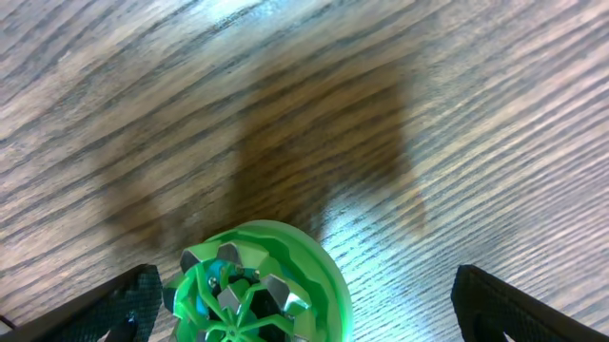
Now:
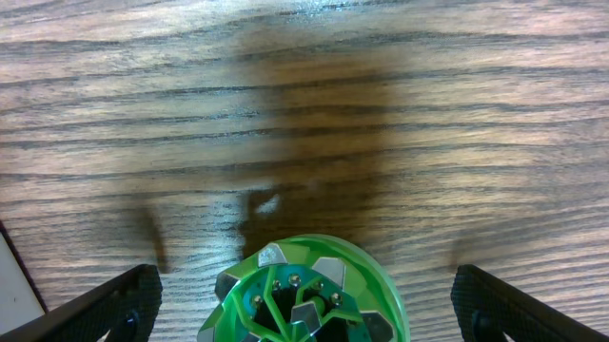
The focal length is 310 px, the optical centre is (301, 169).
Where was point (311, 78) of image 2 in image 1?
[167, 96]
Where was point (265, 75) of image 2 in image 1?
[130, 111]
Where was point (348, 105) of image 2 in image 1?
[210, 104]
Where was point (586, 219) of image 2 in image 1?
[485, 105]
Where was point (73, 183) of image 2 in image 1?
[38, 264]
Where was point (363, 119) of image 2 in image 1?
[229, 109]
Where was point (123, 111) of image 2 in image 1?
[41, 191]
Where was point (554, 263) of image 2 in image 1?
[480, 157]
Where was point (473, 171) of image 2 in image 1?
[351, 109]
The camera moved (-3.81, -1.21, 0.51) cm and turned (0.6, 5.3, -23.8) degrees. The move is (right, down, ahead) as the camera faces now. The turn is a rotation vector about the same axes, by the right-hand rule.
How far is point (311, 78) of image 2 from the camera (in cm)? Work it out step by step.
Same point in image 1: (167, 96)
Lens distortion: small
Without the rotation = (167, 96) rotated by (-0.6, -5.3, 23.8) degrees = (175, 41)
Shift in x = 175 - 311 = -136 px
Pixels from centre = 175 - 301 = -126 px
Depth = (focal length * move right - pixels from centre * move ahead) / shift = (310 * (-3.81) - (-126) * 0.51) / (-136) = (-1181.1 - (-64.26)) / (-136) = -1116.84 / (-136) = 8.2 cm
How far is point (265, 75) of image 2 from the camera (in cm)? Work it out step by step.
Same point in image 1: (130, 111)
Lens distortion: small
Without the rotation = (130, 111) rotated by (-0.6, -5.3, 23.8) degrees = (132, 38)
Shift in x = 132 - 265 = -133 px
Pixels from centre = 132 - 301 = -169 px
Depth = (focal length * move right - pixels from centre * move ahead) / shift = (310 * (-3.81) - (-169) * 0.51) / (-133) = (-1181.1 - (-86.19)) / (-133) = -1094.91 / (-133) = 8.2 cm
